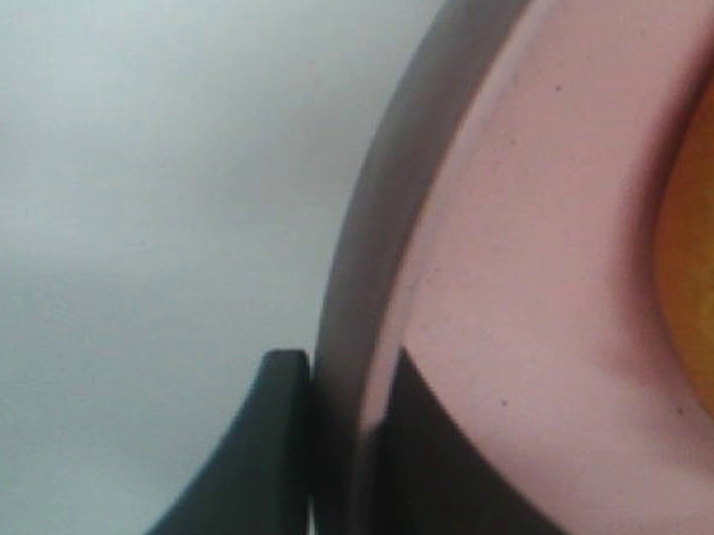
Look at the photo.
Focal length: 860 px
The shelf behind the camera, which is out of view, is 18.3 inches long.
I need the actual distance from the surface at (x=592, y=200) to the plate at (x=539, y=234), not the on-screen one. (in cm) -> Approx. 1.2 cm.
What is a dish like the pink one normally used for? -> It is normally used for holding or serving food.
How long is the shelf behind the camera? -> The shelf is 18.3 inches long.
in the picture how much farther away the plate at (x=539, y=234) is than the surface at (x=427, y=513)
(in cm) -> Approx. 5.1 cm.
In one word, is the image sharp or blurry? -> Blurry
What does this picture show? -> It is a close-up of dark gripper fingers at the rim of a pinkish dish, with part of an orange-brown item on the right and a pale grey surface on the left.
